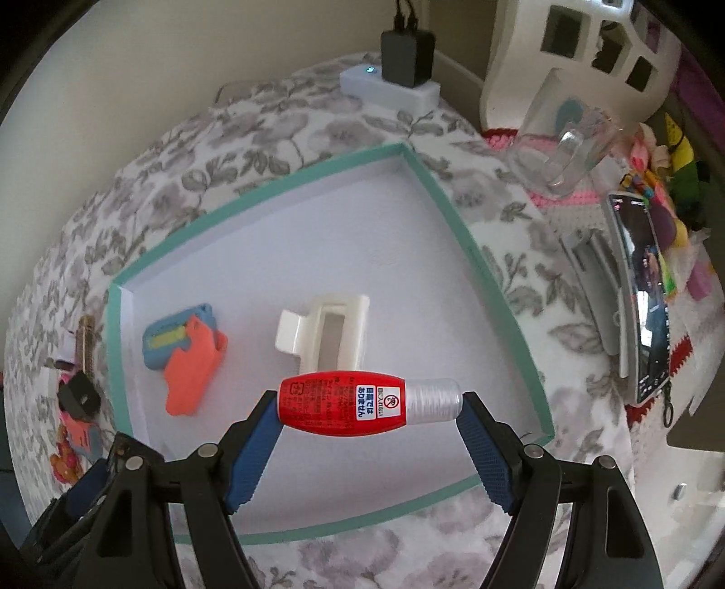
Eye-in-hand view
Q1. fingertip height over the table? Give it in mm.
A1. 43 mm.

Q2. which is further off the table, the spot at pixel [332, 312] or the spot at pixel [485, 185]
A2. The spot at pixel [332, 312].

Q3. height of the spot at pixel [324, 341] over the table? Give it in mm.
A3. 27 mm.

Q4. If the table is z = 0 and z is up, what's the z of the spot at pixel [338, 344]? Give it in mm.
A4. 30 mm.

